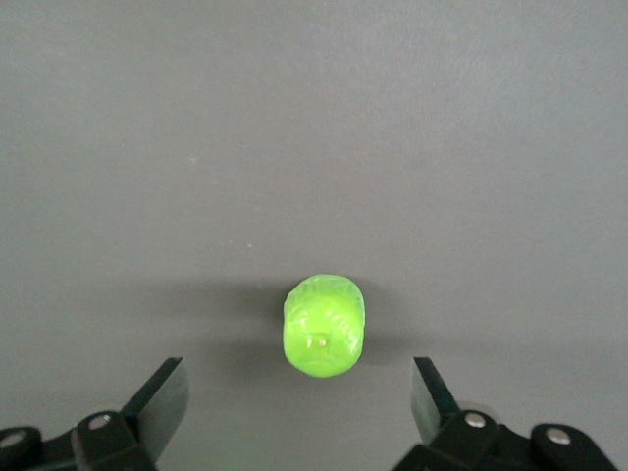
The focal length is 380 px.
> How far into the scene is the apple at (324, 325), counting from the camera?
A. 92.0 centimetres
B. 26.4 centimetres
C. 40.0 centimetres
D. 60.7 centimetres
B.
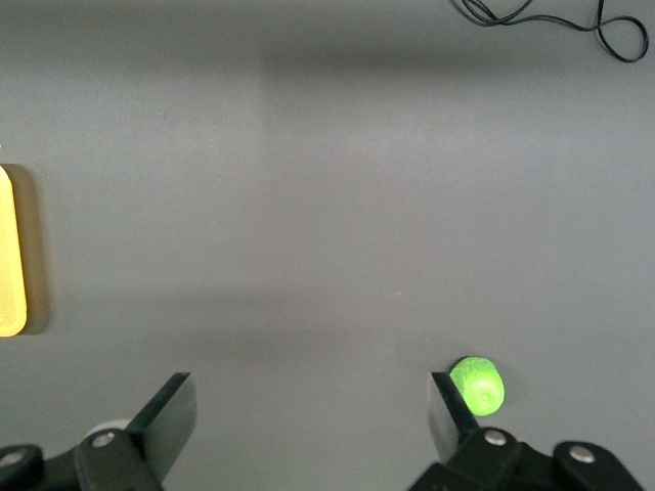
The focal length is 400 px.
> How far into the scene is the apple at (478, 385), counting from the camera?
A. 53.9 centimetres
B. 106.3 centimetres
A.
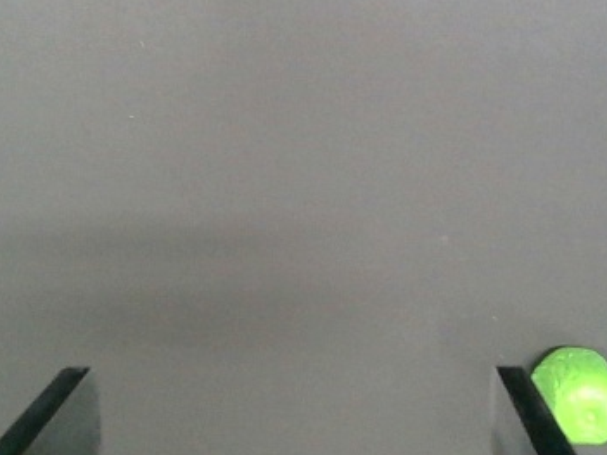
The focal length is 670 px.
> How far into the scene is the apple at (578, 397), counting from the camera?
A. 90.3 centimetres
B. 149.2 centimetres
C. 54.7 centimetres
C.
